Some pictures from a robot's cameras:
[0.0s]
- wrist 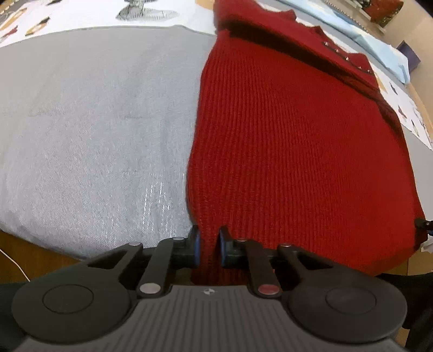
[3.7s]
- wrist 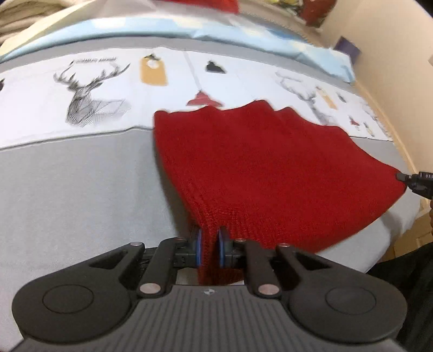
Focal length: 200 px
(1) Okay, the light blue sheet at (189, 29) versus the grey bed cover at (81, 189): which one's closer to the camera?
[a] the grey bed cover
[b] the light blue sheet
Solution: a
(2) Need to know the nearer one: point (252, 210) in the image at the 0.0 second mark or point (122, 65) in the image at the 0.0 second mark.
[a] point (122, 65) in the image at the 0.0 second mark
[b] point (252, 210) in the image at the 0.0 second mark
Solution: b
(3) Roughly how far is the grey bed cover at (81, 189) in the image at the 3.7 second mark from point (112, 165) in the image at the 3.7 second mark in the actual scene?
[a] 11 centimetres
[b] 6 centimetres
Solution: b
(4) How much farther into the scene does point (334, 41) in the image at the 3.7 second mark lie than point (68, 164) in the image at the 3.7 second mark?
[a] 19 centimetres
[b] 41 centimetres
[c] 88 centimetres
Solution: c
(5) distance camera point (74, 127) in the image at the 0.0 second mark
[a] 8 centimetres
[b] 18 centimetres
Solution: b
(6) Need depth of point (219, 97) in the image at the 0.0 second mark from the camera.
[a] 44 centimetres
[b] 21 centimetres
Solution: b
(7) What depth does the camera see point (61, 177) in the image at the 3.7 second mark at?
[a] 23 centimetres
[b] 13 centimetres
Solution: a
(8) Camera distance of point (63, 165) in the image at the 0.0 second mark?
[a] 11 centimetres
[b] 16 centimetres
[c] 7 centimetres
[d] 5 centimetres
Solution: b
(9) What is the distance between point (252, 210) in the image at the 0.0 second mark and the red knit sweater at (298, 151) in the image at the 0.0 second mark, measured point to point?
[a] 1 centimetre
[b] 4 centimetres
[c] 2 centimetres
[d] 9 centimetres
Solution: d
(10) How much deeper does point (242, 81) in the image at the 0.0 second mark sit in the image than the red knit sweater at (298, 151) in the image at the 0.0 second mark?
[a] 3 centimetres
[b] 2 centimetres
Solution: a
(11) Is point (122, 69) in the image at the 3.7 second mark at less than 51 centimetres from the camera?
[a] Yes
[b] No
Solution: a
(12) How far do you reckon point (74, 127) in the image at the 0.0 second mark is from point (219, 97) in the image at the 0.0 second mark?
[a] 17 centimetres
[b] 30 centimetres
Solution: a
